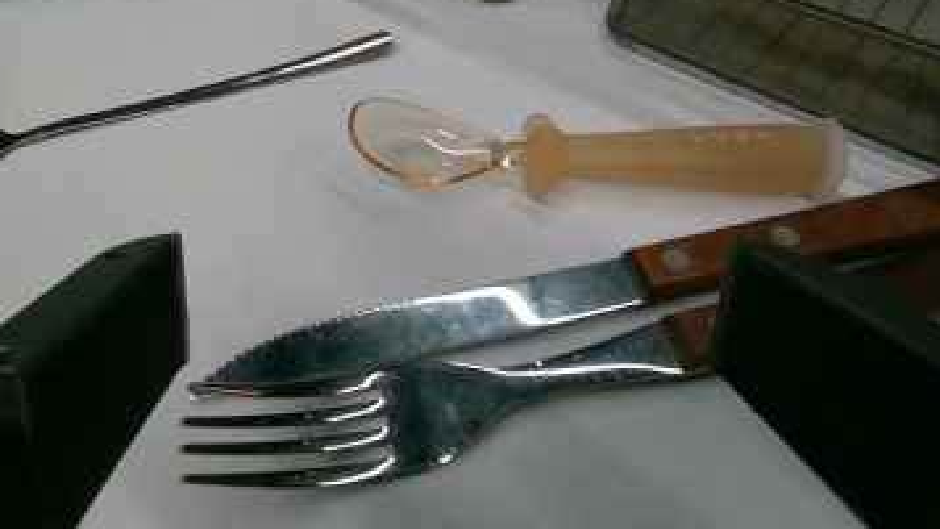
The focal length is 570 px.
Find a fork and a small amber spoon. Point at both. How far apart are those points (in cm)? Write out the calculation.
Fork: at (422, 409), depth ~ 12.4 cm
Small amber spoon: at (767, 156), depth ~ 14.6 cm
Gap in the image plane ~ 10.6 cm
Depth gap = 14.6 - 12.4 = 2.2 cm
Total distance = sqrt(gap in the image plane**2 + depth gap**2) = sqrt(10.6**2 + 2.2**2) = 10.8 cm
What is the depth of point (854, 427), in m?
0.065
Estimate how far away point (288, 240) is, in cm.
15.7
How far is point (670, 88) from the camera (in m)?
0.183
